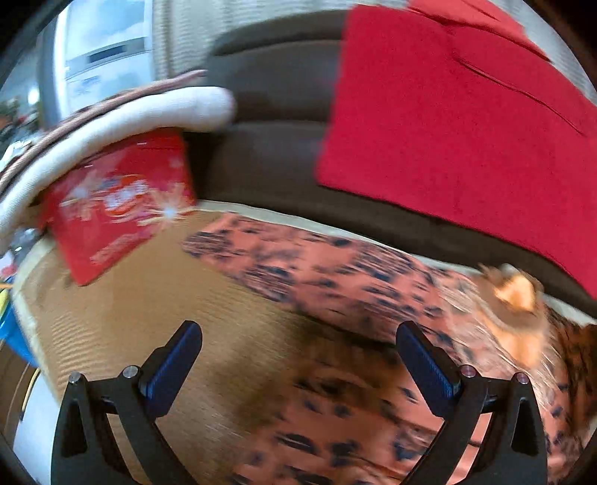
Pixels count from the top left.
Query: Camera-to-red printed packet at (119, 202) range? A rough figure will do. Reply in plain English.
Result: It's 29 centimeters away.
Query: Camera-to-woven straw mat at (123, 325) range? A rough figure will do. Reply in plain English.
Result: It's 21 centimeters away.
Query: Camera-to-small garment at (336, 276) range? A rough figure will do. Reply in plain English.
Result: It's 25 centimeters away.
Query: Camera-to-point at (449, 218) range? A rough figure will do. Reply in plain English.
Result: It's 31 centimeters away.
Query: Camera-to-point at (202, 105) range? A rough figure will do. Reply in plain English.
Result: It's 32 centimeters away.
